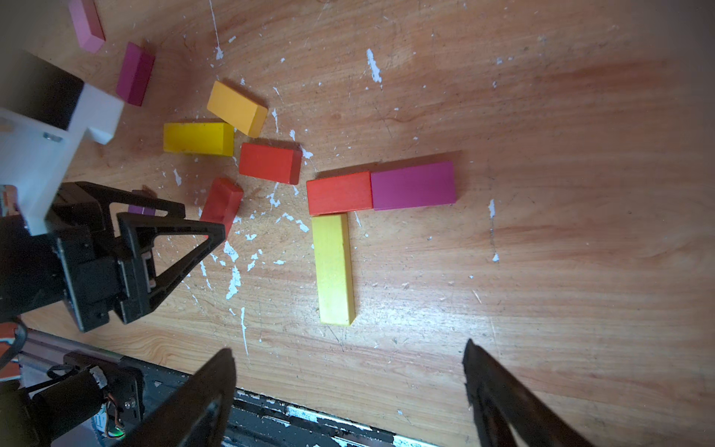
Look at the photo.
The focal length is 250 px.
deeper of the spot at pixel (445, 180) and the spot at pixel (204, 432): spot at pixel (445, 180)
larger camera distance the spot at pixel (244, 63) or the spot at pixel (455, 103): spot at pixel (244, 63)
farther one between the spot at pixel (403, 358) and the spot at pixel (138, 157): spot at pixel (138, 157)
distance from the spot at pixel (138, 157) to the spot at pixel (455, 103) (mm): 370
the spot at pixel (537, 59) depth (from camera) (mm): 167
